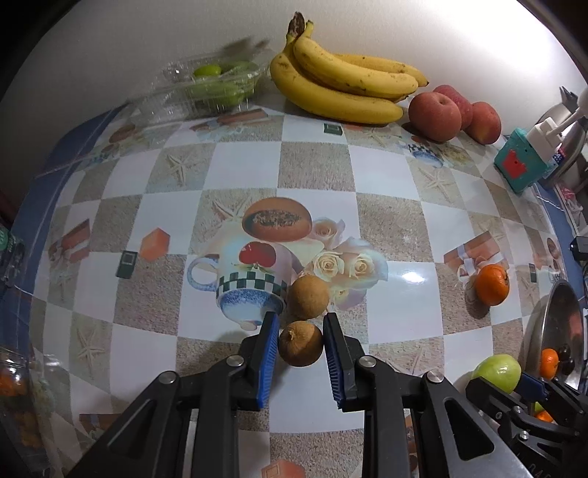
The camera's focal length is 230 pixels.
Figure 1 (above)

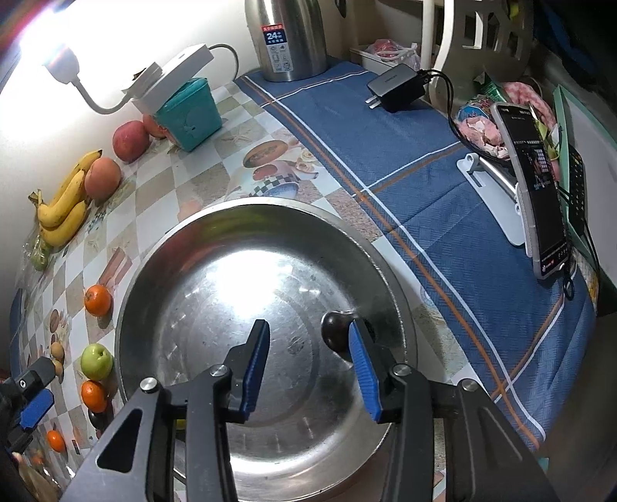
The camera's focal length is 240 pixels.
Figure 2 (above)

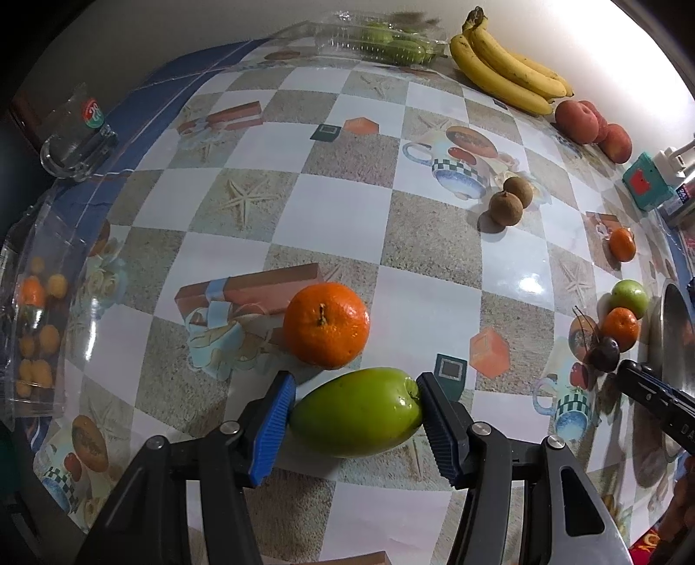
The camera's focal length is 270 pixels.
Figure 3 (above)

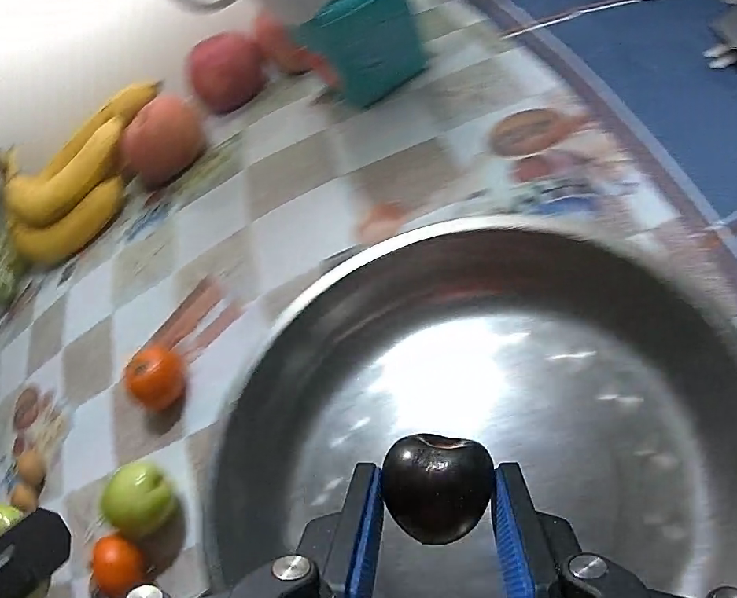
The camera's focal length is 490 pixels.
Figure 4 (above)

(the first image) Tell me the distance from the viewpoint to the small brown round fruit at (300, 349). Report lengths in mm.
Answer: 112
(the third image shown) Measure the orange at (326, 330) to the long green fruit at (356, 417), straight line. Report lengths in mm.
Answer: 38
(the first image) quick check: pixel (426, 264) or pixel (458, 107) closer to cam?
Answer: pixel (426, 264)
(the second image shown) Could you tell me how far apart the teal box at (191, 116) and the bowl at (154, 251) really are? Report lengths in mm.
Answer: 192
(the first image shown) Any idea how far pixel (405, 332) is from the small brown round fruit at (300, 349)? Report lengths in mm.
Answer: 86
